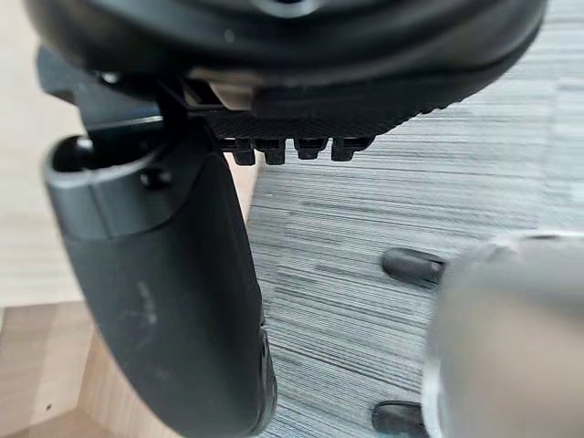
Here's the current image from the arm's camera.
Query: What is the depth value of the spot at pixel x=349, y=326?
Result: It's roughly 569 mm from the lens.
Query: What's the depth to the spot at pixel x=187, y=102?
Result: It's 57 mm away.
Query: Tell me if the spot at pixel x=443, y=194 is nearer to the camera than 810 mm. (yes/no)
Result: Yes.
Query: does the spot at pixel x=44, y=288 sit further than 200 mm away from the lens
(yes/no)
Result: Yes.
